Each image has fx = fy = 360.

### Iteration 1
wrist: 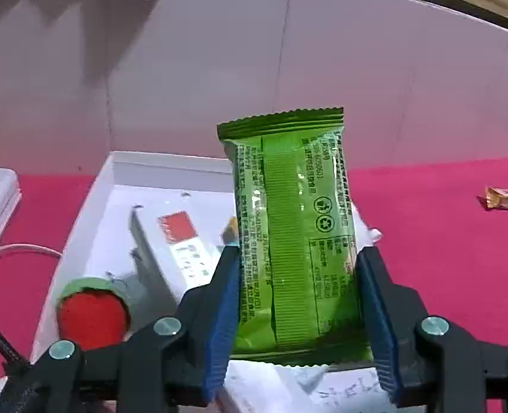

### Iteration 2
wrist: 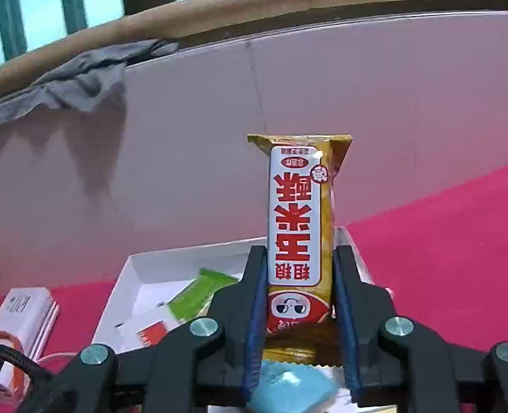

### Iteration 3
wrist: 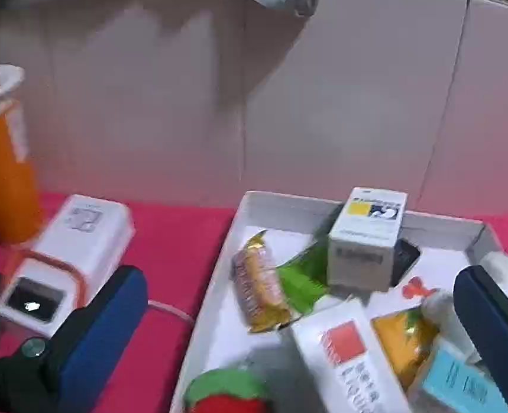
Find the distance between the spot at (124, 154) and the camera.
36.2 centimetres.
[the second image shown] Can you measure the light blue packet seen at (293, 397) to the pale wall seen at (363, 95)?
33.9 centimetres.
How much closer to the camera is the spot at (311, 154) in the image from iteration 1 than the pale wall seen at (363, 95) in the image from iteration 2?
27.6 centimetres.
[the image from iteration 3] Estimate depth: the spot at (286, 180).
37.2 centimetres.
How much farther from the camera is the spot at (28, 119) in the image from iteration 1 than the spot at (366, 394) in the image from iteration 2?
28.8 centimetres.
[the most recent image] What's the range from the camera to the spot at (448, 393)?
16.6 centimetres.
